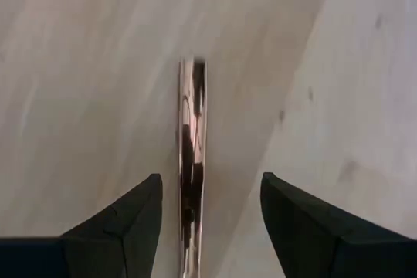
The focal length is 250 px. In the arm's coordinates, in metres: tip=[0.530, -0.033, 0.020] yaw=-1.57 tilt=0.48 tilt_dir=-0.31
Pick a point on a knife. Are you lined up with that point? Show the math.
Knife: pixel (192, 154)
Spot straight below the gripper: (198, 179)
Offset right in the image ≈ -0.004 m
Offset up in the image ≈ 0.013 m
Image right, in the arm's axes = (cos(yaw), sin(yaw)) = (cos(-1.57), sin(-1.57)) = (0.001, -1.000)
Image up, in the arm's axes = (-sin(yaw), cos(yaw)) = (1.000, 0.001)
Move = offset right × image right + offset up × image up = -0.004 × (0.001, -1.000) + 0.013 × (1.000, 0.001) = (0.013, 0.004) m
Target = tip + move = (0.530, -0.033) + (0.013, 0.004) = (0.543, -0.029) m
Distance to move = √(0.013² + 0.004²) = 0.014 m
Lined up (within 0.02 m)? 0.014 < 0.02, so yes
